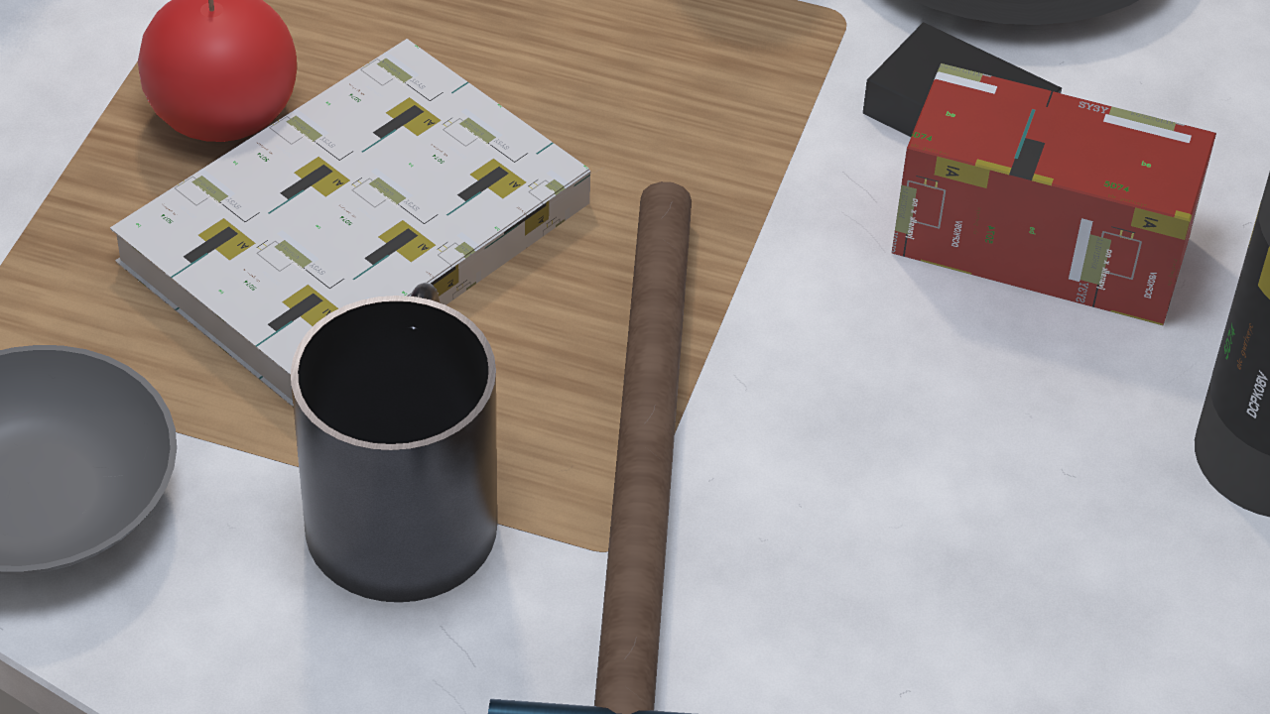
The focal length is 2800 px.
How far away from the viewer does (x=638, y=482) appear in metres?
1.23

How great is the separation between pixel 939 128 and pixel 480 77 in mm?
254

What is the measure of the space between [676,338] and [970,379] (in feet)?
0.46

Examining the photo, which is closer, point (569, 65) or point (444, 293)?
point (444, 293)

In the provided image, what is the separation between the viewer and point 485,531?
1.21 meters

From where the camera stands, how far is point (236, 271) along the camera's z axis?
4.289 feet

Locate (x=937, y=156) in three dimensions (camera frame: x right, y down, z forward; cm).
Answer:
(14.1, -9.3, 130.4)

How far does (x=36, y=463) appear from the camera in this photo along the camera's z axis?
1252 mm

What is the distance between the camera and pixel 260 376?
4.247 ft

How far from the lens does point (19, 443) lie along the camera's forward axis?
1260 mm

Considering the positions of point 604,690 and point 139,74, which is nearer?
point 604,690

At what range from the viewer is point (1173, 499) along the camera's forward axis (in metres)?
1.26

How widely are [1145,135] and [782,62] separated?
0.22 m

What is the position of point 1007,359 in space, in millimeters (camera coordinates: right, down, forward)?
(175, 1, 1318)

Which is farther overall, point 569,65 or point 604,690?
point 569,65

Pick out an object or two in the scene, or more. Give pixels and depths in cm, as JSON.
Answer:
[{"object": "mug", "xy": [401, 492], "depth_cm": 115.6}]

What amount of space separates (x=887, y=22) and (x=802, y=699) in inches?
17.09

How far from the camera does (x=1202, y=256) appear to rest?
136.6cm
